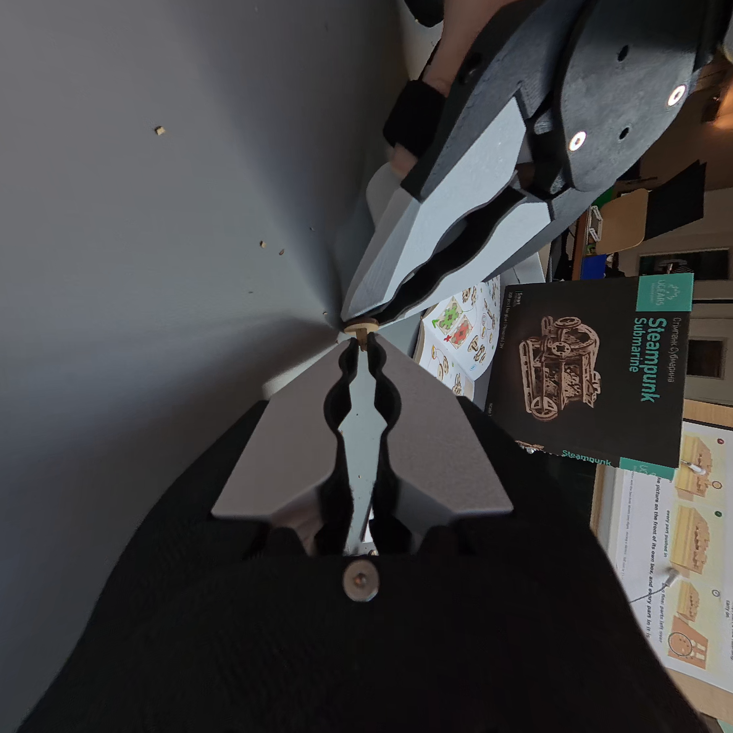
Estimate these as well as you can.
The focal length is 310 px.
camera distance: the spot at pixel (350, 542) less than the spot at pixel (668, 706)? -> no
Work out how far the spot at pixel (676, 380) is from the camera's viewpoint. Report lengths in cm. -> In this image, the depth of the spot at pixel (676, 380) is roughly 28.4 cm.
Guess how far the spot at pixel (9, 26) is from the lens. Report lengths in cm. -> The z-distance from the camera to the spot at pixel (9, 26) is 6.5 cm.
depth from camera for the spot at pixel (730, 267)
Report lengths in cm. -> The spot at pixel (730, 267) has a depth from the camera of 352.4 cm.
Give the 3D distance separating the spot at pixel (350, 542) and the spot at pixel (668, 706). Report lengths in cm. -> The straight-line distance between the spot at pixel (350, 542) and the spot at pixel (668, 706) is 16.0 cm.
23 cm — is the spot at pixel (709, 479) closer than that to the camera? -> no
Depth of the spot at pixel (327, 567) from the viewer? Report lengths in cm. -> The range from the camera to the spot at pixel (327, 567) is 5.2 cm.
